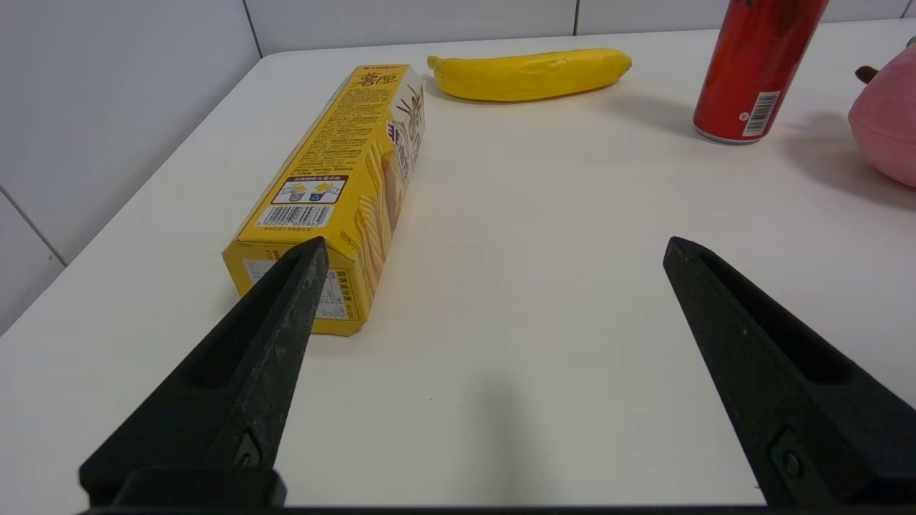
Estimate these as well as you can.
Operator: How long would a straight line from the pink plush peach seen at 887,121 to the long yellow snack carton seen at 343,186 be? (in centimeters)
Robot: 32.8 cm
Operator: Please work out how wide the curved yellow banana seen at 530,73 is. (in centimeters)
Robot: 4.0 cm
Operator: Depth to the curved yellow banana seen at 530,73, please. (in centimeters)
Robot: 41.1 cm
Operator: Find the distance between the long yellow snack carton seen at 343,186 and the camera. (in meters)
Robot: 0.220 m
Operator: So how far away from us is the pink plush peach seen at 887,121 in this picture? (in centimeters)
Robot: 28.1 cm
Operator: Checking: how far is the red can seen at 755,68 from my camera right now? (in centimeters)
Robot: 31.8 cm
